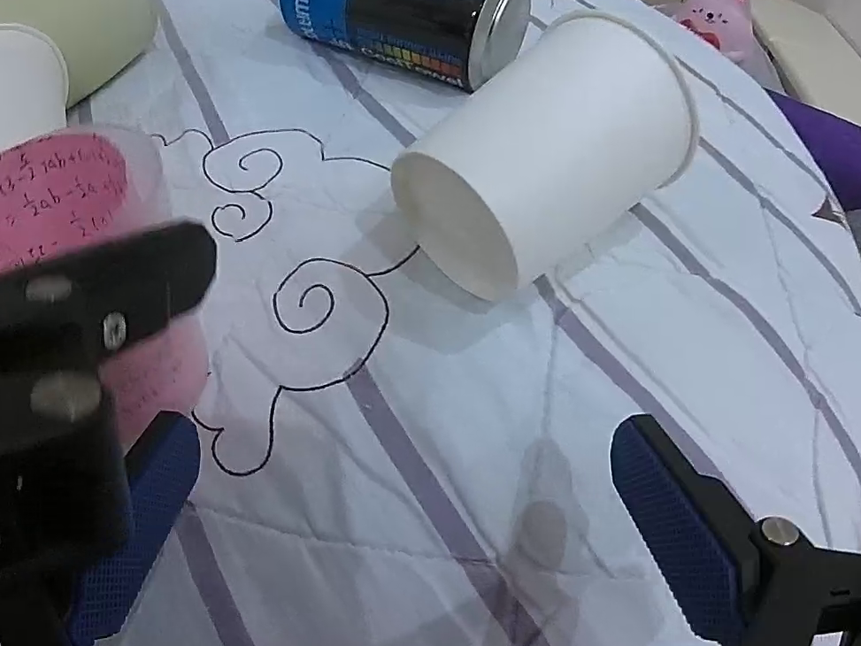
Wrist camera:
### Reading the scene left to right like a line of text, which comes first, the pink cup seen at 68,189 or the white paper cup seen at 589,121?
The pink cup

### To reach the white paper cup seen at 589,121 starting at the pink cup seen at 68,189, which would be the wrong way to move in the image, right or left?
Left

